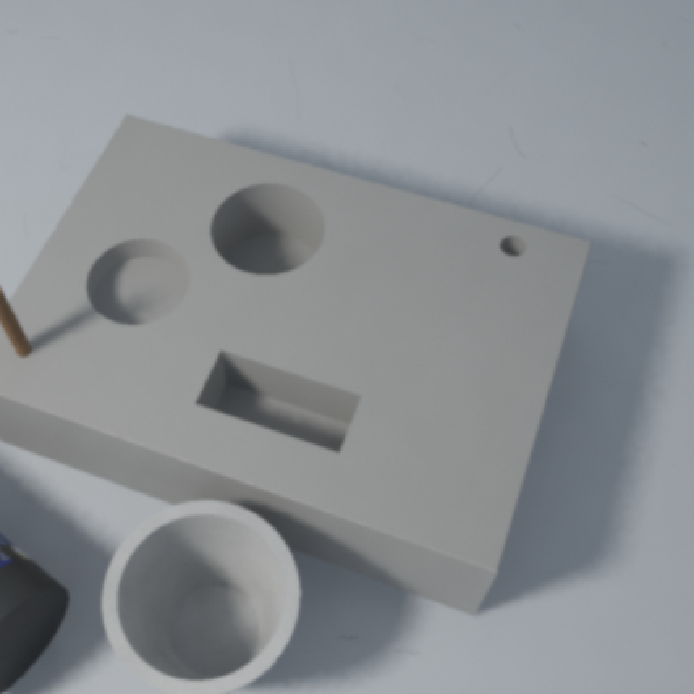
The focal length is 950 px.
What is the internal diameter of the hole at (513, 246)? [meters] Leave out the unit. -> 0.010
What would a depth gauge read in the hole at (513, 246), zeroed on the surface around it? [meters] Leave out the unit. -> 0.009
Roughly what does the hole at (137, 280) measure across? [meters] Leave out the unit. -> 0.040
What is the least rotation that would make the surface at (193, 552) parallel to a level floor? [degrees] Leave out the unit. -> 76
